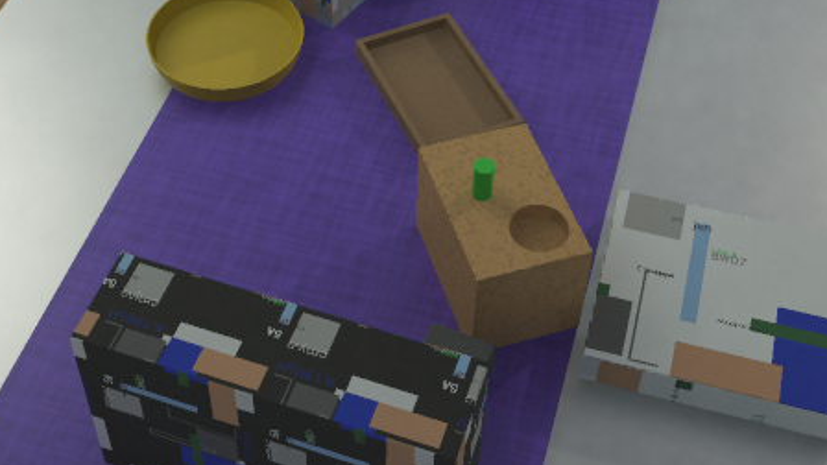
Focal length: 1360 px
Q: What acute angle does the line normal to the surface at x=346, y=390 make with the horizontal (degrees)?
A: 90
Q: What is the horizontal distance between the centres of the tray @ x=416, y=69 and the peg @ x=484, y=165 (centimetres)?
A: 14
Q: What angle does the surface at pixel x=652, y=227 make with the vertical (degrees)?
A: 90
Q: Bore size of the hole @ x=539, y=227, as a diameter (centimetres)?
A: 3
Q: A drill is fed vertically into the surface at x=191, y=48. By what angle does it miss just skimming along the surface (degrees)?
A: 90
